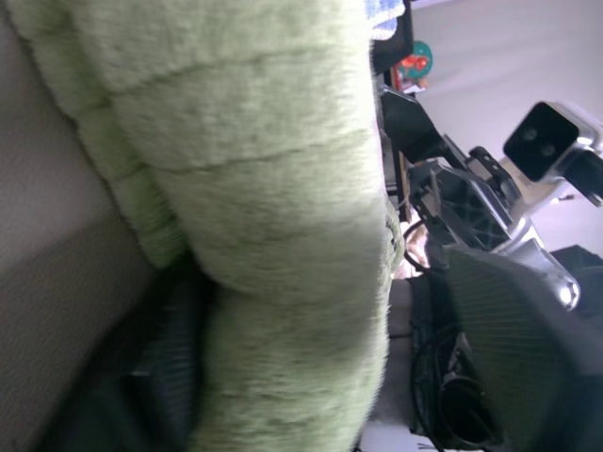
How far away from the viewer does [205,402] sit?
0.073 m

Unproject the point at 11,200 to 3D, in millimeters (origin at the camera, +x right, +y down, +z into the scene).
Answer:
(-52, -5, 65)

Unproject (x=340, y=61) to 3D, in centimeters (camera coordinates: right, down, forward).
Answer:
(0.6, -2.7, 6.0)

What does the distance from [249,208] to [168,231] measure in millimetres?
29

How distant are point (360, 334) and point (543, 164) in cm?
20.9

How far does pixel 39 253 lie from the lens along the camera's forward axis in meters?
0.069

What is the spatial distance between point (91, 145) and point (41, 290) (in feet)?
0.100

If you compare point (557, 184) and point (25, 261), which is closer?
point (25, 261)

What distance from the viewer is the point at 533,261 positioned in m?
0.271

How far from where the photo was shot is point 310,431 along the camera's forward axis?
7.3 centimetres

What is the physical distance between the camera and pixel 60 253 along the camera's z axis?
0.236 feet

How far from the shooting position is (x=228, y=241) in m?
0.069

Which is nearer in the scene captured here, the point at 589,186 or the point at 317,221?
the point at 317,221

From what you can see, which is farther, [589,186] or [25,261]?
[589,186]

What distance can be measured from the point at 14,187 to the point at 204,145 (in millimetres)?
37

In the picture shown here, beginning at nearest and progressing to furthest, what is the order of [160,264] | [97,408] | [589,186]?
1. [97,408]
2. [160,264]
3. [589,186]

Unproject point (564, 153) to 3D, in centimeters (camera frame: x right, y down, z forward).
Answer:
(15.5, -4.5, 21.4)

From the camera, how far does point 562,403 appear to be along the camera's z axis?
2.37 inches

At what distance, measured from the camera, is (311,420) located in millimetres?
72

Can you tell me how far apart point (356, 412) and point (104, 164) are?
76mm

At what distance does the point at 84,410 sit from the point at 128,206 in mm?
42

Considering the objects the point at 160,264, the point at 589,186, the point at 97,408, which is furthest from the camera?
the point at 589,186

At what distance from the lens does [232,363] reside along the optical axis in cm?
7.2
